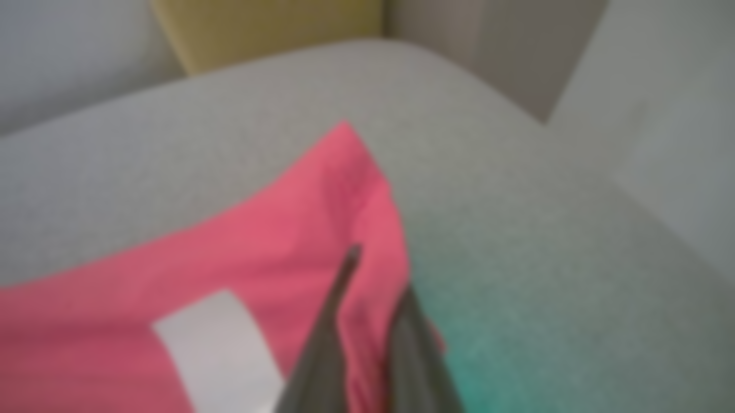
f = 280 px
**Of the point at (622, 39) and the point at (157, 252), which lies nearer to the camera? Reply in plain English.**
The point at (157, 252).

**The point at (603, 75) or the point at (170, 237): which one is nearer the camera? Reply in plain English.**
The point at (170, 237) is closest.

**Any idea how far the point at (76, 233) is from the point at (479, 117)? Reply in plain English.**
Best guess: 27.8 cm.

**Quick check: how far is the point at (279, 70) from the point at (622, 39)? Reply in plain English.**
Approximately 45.7 cm.

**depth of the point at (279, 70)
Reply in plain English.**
27.0 cm or so.

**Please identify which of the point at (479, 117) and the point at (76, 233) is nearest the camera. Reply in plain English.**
It's the point at (76, 233).

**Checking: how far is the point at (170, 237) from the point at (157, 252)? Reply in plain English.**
roughly 1.0 cm

